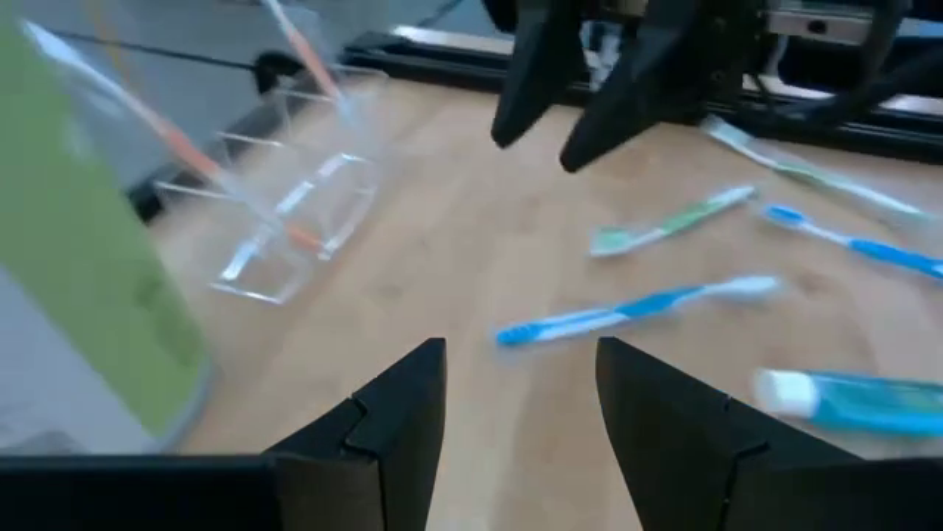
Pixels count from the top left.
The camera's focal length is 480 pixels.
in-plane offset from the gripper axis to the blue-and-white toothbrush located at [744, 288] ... right: 16.1 cm, then down: 5.8 cm
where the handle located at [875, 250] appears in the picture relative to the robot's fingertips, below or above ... above
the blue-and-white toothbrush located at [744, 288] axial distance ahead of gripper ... 18.4 cm
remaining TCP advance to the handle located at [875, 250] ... 23.3 cm
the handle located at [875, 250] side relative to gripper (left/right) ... right
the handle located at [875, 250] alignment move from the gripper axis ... right: 28.1 cm, then down: 4.8 cm
